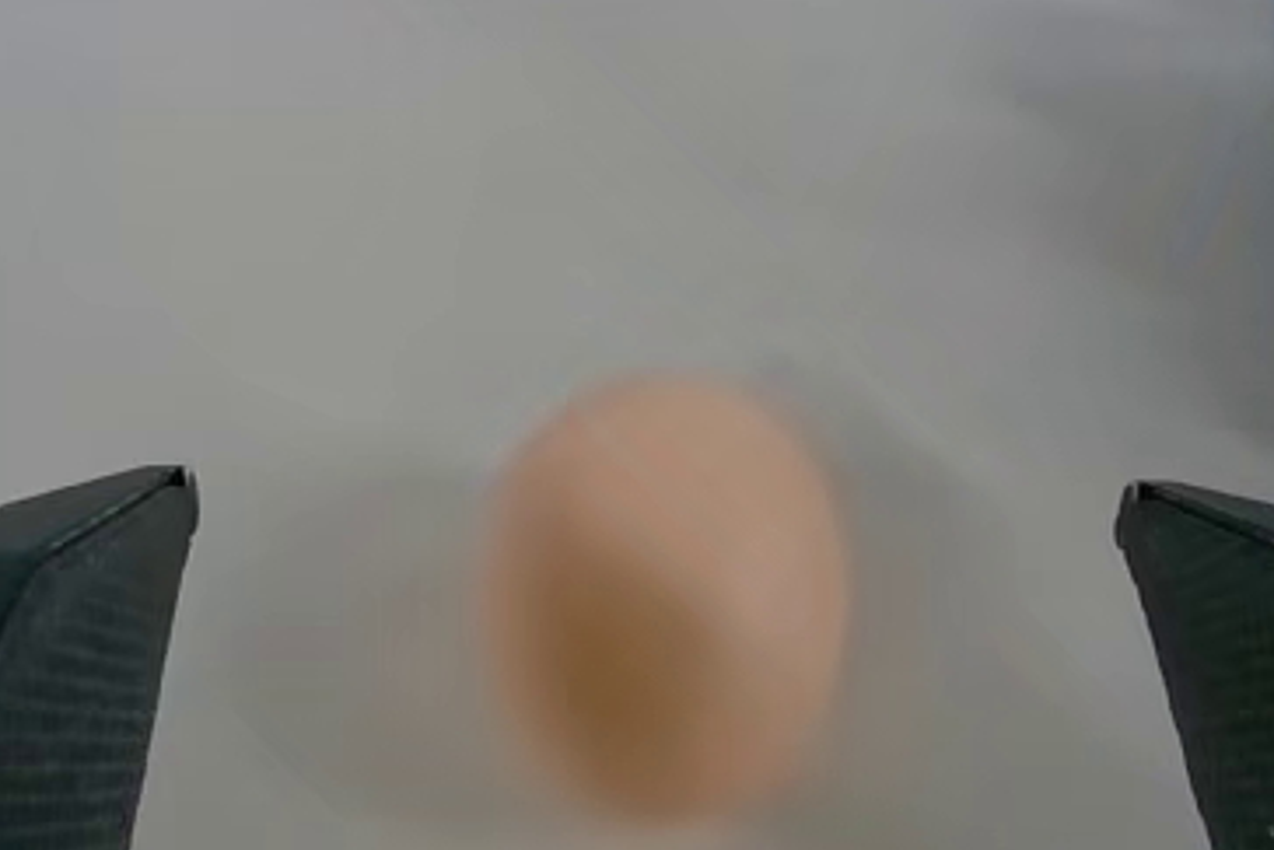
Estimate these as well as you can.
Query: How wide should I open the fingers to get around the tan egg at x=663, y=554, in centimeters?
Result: 3.7
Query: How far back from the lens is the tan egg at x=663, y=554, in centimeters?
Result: 13.0
